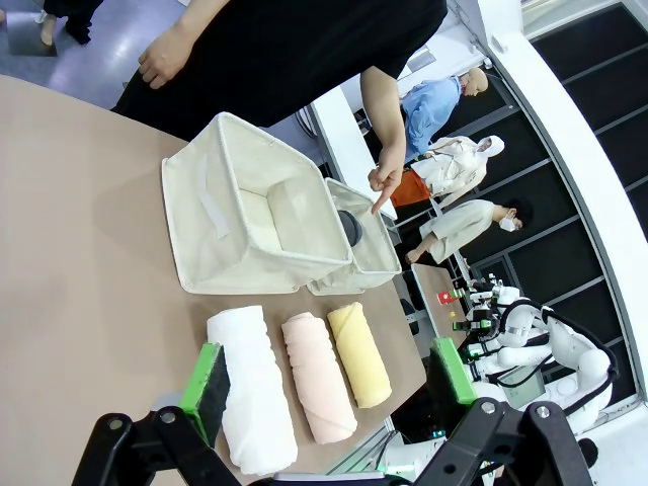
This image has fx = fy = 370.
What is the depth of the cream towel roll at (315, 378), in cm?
59.5
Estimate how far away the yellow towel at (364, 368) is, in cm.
75.1
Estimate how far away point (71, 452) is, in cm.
24.2
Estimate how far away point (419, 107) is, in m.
2.102
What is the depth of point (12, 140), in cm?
30.1
